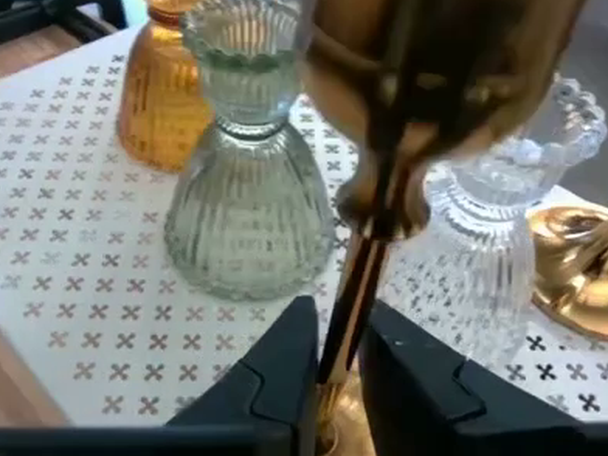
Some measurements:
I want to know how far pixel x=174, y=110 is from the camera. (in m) It's 0.216 metres away.
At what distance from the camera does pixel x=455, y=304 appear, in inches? That's 6.4 inches.
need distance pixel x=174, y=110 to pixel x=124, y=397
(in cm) Somewhere around 11.9 centimetres.
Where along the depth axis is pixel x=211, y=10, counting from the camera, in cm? The camera is 14.7 centimetres from pixel x=211, y=10.
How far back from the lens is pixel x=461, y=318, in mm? That's 163 millimetres.
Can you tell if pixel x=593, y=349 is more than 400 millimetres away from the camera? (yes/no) No.
